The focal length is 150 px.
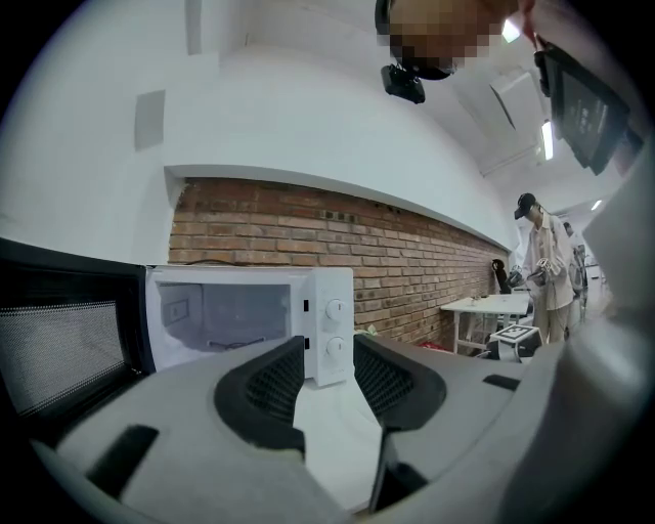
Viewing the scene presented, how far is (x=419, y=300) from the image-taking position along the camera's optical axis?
3.037 ft

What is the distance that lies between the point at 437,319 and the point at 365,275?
752 mm

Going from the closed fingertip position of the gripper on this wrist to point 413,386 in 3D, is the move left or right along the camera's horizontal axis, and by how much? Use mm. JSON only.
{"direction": "right", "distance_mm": 25}

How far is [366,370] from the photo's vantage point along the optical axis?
7.8 cm

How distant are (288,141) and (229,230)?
455 mm

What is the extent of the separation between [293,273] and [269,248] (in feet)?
1.293

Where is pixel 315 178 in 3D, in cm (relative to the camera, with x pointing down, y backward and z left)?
(-36.3, -62.0, 4.9)

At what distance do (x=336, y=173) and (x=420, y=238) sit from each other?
76.6cm

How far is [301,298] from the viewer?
30.1 centimetres

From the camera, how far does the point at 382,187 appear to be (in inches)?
28.27

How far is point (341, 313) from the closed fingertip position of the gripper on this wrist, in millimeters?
184

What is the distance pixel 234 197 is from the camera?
60.5cm

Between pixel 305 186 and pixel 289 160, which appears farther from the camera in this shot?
pixel 305 186

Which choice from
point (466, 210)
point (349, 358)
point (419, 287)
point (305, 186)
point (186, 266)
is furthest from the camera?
point (466, 210)

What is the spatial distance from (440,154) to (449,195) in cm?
45.3

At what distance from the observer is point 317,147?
597 mm

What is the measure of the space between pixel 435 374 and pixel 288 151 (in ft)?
2.423

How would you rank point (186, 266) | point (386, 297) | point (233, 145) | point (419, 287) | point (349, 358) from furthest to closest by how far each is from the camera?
point (419, 287) → point (386, 297) → point (233, 145) → point (349, 358) → point (186, 266)

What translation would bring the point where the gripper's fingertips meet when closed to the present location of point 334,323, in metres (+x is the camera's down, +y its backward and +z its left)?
(0.066, -0.176, -0.006)

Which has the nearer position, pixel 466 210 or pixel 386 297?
pixel 386 297

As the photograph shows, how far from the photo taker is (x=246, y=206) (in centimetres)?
62.1

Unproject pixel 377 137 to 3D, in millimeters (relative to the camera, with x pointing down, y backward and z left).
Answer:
(-730, -736, -292)

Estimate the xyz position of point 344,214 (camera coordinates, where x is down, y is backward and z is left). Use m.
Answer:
(-0.254, -0.797, -0.092)

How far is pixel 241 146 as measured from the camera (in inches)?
18.85

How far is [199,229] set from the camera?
0.536m

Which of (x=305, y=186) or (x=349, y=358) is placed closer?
(x=349, y=358)

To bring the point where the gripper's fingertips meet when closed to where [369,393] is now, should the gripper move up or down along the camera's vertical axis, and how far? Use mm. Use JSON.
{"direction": "down", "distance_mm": 24}
